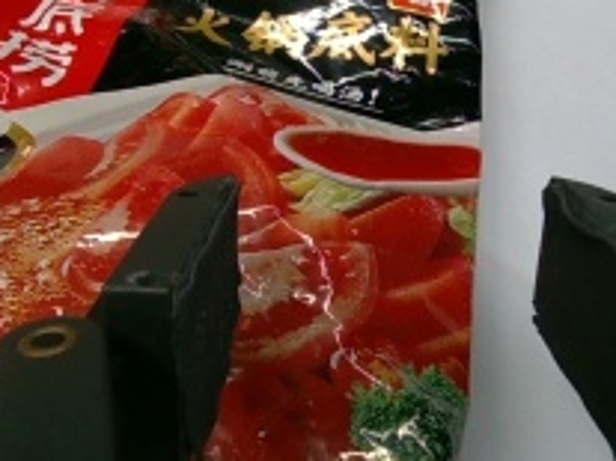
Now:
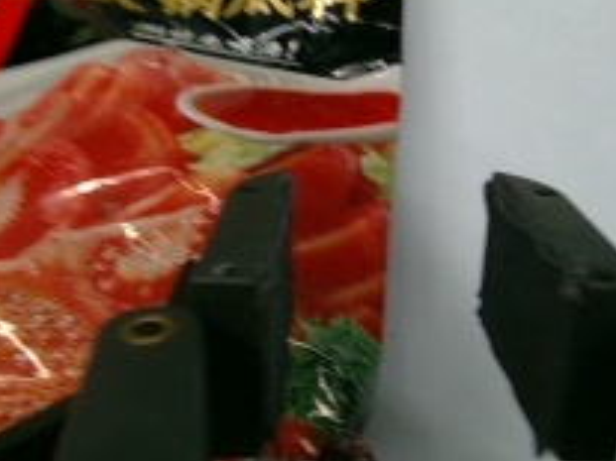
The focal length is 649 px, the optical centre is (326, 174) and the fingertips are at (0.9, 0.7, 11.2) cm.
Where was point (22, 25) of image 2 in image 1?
[112, 49]
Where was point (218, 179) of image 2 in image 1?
[318, 221]
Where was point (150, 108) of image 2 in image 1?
[248, 144]
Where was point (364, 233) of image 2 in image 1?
[451, 285]
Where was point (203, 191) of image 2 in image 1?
[300, 232]
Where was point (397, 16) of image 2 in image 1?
[477, 74]
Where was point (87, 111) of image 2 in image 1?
[187, 142]
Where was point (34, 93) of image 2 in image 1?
[130, 119]
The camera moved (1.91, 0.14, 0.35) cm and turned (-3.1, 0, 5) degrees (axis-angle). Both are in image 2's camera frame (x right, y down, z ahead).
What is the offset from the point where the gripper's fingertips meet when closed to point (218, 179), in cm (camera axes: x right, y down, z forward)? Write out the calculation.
Same point in image 1: (318, 221)
Lens distortion: small
Without the rotation = (318, 221) rotated by (3.1, 0, -5) degrees = (321, 186)
Shift in x = 321 - 218 = 103 px
Pixels from centre = 321 - 326 = -5 px
Depth = (focal length * move right - pixels from centre * move ahead) / shift = (649 * 1.91 - (-5) * 0.35) / 103 = (1239.59 - (-1.75)) / 103 = 1241.34 / 103 = 12.1 cm
Right of the camera = (x - centre x) * depth / focal length = (218 - 326) * 12.1 / 649 = -2.0 cm
Down from the camera = (y - centre y) * depth / focal length = (179 - 174) * 12.1 / 649 = 0.1 cm
From the fingertips = (right, down, depth) - fingertips = (-2.0, 0.1, 12.1) - (0.9, 0.7, 11.2) = (-2.9, -0.6, 0.9) cm
Would the fingertips close on that exact spot? maybe
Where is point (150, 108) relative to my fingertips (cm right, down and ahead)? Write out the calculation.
Same point in image 1: (248, 144)
Lens distortion: small
Without the rotation = (248, 144) rotated by (3.1, 0, -5) degrees = (244, 116)
Shift in x = 244 - 150 = 94 px
Pixels from centre = 244 - 326 = -82 px
Depth = (focal length * move right - pixels from centre * move ahead) / shift = (649 * 1.91 - (-82) * 0.35) / 94 = (1239.59 - (-28.7)) / 94 = 1268.29 / 94 = 13.5 cm
Right of the camera = (x - centre x) * depth / focal length = (150 - 326) * 13.5 / 649 = -3.7 cm
Down from the camera = (y - centre y) * depth / focal length = (108 - 174) * 13.5 / 649 = -1.4 cm
From the fingertips = (right, down, depth) - fingertips = (-3.7, -1.4, 13.5) - (0.9, 0.7, 11.2) = (-4.6, -2.1, 2.3) cm
Would the fingertips close on that exact spot? no
